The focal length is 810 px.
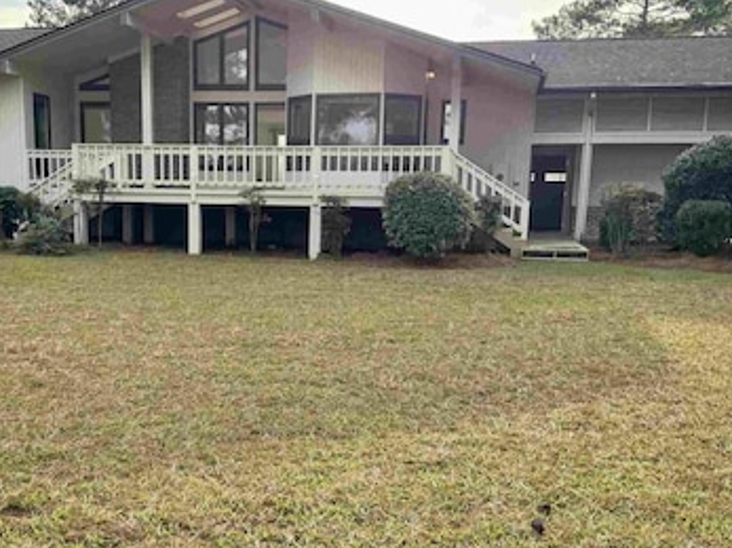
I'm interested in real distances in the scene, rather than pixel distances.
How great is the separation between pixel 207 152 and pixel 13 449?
40.0 ft

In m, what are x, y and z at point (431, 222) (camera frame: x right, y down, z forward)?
(1.09, -0.85, 14.17)

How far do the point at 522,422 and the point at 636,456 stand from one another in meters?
0.80

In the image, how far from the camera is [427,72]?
60.7ft

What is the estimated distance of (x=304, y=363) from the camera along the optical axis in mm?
6663

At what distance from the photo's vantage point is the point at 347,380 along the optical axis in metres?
6.17

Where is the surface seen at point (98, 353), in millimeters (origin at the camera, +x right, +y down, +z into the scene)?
(-2333, 683, 6797)

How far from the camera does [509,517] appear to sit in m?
3.73

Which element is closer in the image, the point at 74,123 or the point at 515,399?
the point at 515,399

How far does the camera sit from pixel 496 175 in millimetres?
20696

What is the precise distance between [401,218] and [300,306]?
515cm

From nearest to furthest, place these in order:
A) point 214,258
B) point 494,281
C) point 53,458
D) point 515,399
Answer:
point 53,458, point 515,399, point 494,281, point 214,258

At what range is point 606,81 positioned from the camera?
20889mm

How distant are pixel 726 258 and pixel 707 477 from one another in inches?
486

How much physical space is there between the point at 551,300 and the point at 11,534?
846cm

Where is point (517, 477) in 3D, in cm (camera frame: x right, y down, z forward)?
(80, 108, 425)

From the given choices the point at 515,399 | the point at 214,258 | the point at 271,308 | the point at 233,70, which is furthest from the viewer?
the point at 233,70

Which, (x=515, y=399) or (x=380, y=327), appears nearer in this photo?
(x=515, y=399)

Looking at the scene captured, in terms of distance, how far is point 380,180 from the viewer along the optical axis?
51.7 ft

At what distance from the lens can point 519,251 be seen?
16062mm

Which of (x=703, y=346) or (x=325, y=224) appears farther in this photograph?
(x=325, y=224)

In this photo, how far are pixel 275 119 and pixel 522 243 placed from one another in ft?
21.3

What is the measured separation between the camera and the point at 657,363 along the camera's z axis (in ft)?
23.4
